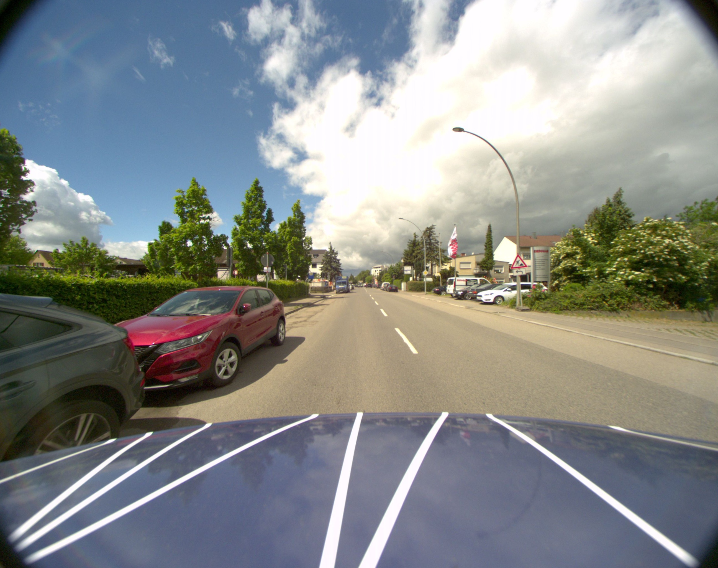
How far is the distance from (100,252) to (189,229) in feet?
113

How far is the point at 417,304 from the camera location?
1865 cm

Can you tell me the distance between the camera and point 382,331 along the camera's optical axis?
8.70 meters

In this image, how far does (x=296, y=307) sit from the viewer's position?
17.6m

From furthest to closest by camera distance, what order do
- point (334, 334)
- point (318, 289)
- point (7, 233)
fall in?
point (318, 289), point (334, 334), point (7, 233)

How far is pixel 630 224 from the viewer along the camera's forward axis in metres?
28.6

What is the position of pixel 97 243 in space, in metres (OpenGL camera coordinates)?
(-36.97, 6.03, -35.48)

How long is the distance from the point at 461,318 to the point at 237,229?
1461 cm

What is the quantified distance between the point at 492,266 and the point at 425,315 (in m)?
37.4

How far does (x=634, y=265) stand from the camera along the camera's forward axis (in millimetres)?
12484

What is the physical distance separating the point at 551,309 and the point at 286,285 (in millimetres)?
18649

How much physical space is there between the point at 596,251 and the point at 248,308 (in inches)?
682

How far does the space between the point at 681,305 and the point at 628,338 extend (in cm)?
955

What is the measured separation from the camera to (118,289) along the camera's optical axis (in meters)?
7.14

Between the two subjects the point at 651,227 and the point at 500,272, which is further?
the point at 500,272

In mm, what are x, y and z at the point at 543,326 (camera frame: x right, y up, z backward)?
(6721, -1462, -9233)

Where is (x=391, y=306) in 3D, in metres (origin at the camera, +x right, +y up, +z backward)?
(2.15, -1.36, -17.45)

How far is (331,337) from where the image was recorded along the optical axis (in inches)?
319

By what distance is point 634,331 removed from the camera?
8.03 m

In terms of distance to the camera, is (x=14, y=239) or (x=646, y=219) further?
(x=646, y=219)

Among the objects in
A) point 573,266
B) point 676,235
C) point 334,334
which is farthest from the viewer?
point 573,266

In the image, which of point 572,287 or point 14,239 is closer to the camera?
point 14,239

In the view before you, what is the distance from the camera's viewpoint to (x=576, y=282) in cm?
1725
